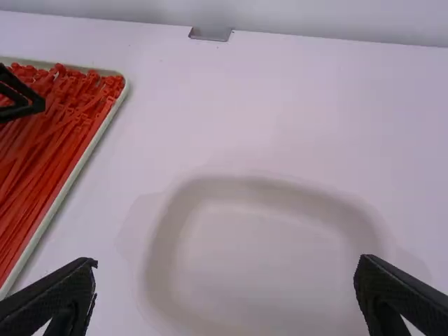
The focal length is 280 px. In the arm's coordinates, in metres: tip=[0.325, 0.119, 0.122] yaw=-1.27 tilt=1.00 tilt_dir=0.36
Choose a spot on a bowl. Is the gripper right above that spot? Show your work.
Bowl: pixel (267, 183)
Going straight down, the gripper lands at: (243, 310)
Gap right in the picture ~ 0.026 m
Gap up in the picture ~ 0.101 m
Picture right, in the arm's axes = (cos(yaw), sin(yaw)) = (cos(-1.27), sin(-1.27)) = (0.296, -0.955)
Picture up, in the arm's axes = (-sin(yaw), cos(yaw)) = (0.955, 0.296)
Move = gap right * picture right + gap up * picture up = 0.026 * (0.296, -0.955) + 0.101 * (0.955, 0.296) = (0.104, 0.005) m
New position = tip + move = (0.325, 0.119) + (0.104, 0.005) = (0.429, 0.124) m
Distance to move = sqrt(0.104**2 + 0.005**2) = 0.104 m
Lined up (within 0.02 m)? 0.104 >= 0.02, so no
